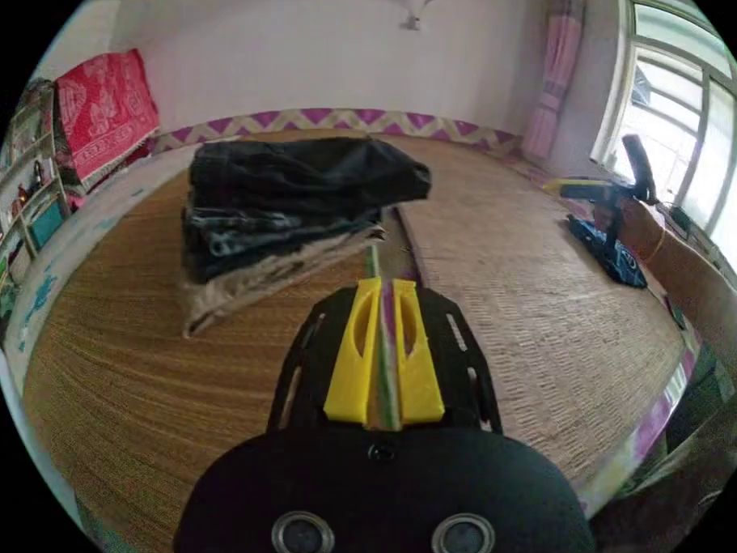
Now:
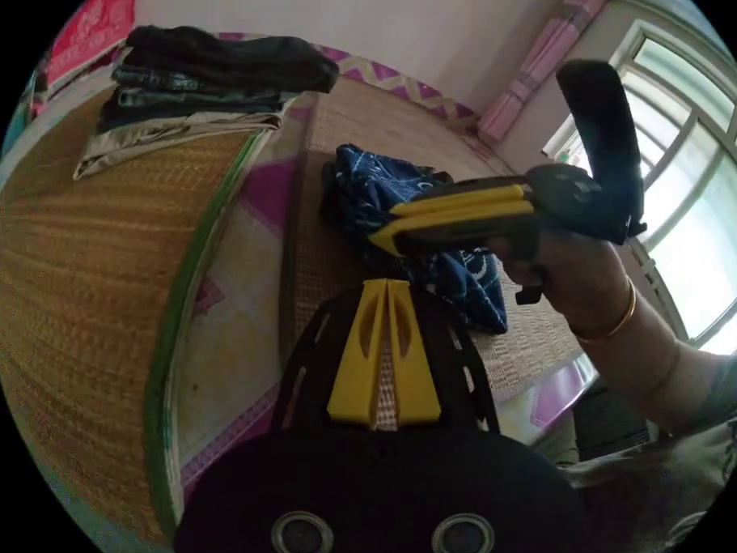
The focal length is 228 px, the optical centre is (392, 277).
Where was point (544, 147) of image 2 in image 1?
[591, 155]
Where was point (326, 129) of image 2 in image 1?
[421, 223]
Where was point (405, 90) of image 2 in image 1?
[444, 132]
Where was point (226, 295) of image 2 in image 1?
hidden
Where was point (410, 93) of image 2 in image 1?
[450, 134]
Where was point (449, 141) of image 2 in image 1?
[509, 182]
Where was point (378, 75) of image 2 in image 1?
[416, 125]
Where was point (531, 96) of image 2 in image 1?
[562, 105]
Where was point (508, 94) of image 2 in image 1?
[541, 108]
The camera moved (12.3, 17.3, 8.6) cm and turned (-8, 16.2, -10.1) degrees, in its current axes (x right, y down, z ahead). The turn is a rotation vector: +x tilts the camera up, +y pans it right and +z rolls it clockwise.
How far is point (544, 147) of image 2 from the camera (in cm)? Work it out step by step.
In image 1: (591, 155)
Lens distortion: too large to triangulate
Estimated depth ≈ 162.8 cm
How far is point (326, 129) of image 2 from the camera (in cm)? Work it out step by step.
In image 1: (421, 223)
Lens distortion: too large to triangulate
Estimated depth ≈ 57.7 cm
